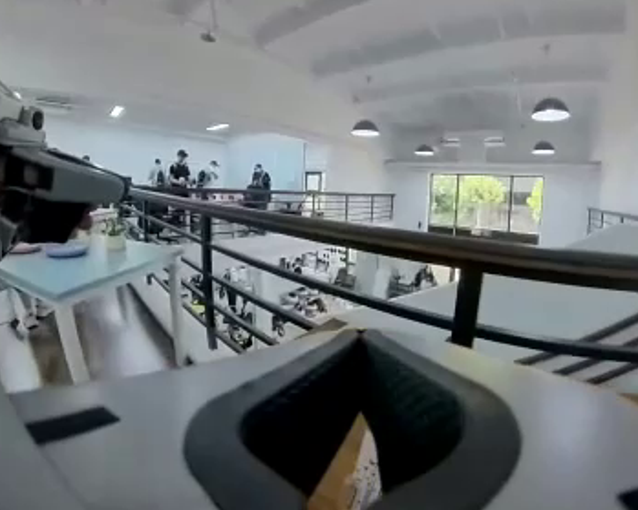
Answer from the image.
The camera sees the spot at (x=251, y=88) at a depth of 421.9 cm.
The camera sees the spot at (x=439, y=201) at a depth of 608.4 cm.
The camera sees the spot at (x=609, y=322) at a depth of 128.2 cm.
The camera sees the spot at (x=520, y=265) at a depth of 53.8 cm.
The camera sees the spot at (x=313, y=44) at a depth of 389.9 cm.
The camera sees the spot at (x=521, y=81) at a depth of 345.1 cm.
